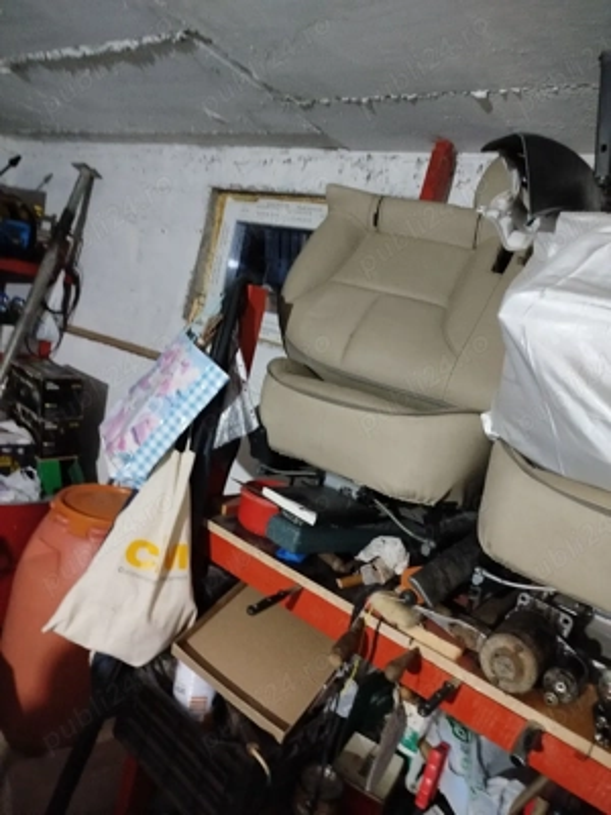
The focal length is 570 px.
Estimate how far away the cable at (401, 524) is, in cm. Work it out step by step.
Edges: (373, 501), (432, 546)
Physical size parallel to the image plane ~ 15.2 cm
Size in the image = sqrt((432 - 373)**2 + (546 - 501)**2) = 74 px
Depth = focal length * physical size / size in the image = 570 * 15.2 / 74 = 117.1 cm
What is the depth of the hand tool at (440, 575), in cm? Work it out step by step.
Edges: (417, 595), (479, 545)
Physical size parallel to the image plane ~ 16.2 cm
Size in the image = sqrt((479 - 417)**2 + (595 - 545)**2) = 80 px
Depth = focal length * physical size / size in the image = 570 * 16.2 / 80 = 115.4 cm
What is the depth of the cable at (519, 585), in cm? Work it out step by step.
Edges: (474, 571), (552, 594)
Physical size parallel to the image plane ~ 14.4 cm
Size in the image = sqrt((552 - 474)**2 + (594 - 571)**2) = 81 px
Depth = focal length * physical size / size in the image = 570 * 14.4 / 81 = 101.3 cm
